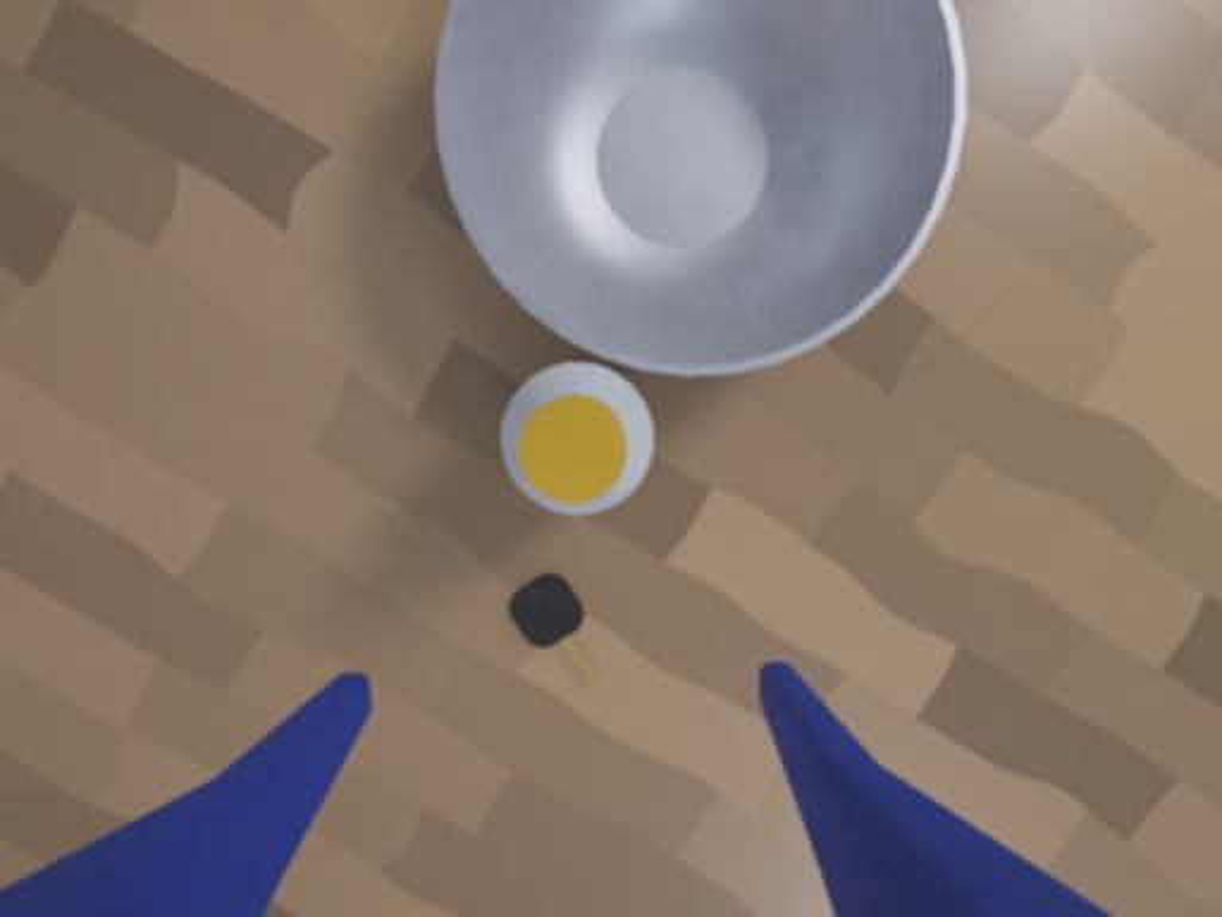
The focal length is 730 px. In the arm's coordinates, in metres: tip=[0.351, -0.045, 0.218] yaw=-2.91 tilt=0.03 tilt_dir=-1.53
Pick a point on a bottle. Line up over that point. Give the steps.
Bottle: at (576, 438)
Spot straight below the gripper: (586, 513)
Error right in the image ≈ 0.001 m
Error up in the image ≈ 0.042 m
Image right, in the arm's axes = (cos(yaw), sin(yaw)) = (cos(-2.91), sin(-2.91)) = (-0.973, -0.230)
Image up, in the arm's axes = (-sin(yaw), cos(yaw)) = (0.230, -0.973)
Move = error right × image right + error up × image up = 0.001 × (-0.973, -0.230) + 0.042 × (0.230, -0.973) = (0.009, -0.041) m
Target = tip + move = (0.351, -0.045) + (0.009, -0.041) = (0.360, -0.086) m
Distance to move = √(0.009² + (-0.041)²) = 0.042 m
Lined up already (within 0.02 m)? 0.042 ≥ 0.02, so no
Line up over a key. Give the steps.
Key: at (552, 617)
Spot straight below the gripper: (586, 513)
Error right in the image ≈ -0.015 m
Error up in the image ≈ -0.043 m
Image right, in the arm's axes = (cos(yaw), sin(yaw)) = (cos(-2.91), sin(-2.91)) = (-0.973, -0.230)
Image up, in the arm's axes = (-sin(yaw), cos(yaw)) = (0.230, -0.973)
Move = error right × image right + error up × image up = -0.015 × (-0.973, -0.230) + (-0.043) × (0.230, -0.973) = (0.005, 0.045) m
Target = tip + move = (0.351, -0.045) + (0.005, 0.045) = (0.356, 0.000) m
Distance to move = √(0.005² + 0.045²) = 0.045 m
Lined up already (within 0.02 m)? 0.045 ≥ 0.02, so no
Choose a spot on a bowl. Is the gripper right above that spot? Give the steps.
Bowl: at (700, 163)
Spot straight below the gripper: (586, 513)
Error right in the image ≈ 0.048 m
Error up in the image ≈ 0.139 m
Image right, in the arm's axes = (cos(yaw), sin(yaw)) = (cos(-2.91), sin(-2.91)) = (-0.973, -0.230)
Image up, in the arm's axes = (-sin(yaw), cos(yaw)) = (0.230, -0.973)
Move = error right × image right + error up × image up = 0.048 × (-0.973, -0.230) + 0.139 × (0.230, -0.973) = (-0.015, -0.146) m
Target = tip + move = (0.351, -0.045) + (-0.015, -0.146) = (0.336, -0.191) m
Distance to move = √((-0.015)² + (-0.146)²) = 0.147 m
Lined up (within 0.02 m)? 0.147 ≥ 0.02, so no
